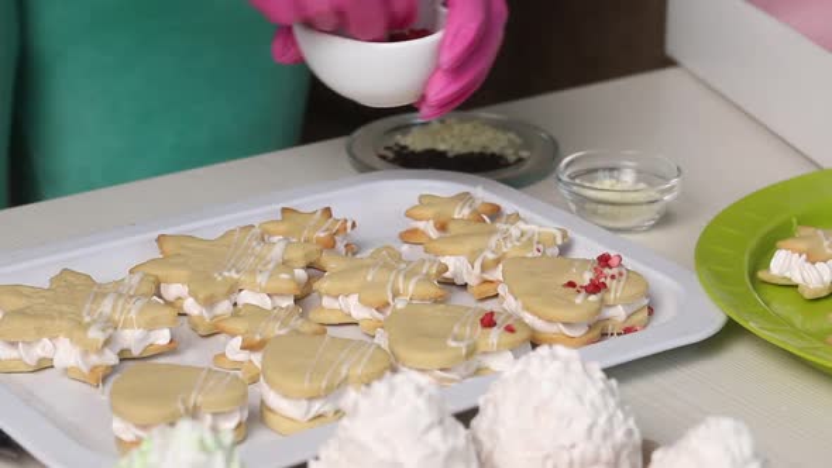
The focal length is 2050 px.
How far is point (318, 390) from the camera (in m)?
1.029
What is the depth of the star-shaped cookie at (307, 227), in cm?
121.6
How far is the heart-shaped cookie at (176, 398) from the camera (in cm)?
100.9
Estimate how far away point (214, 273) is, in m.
1.158
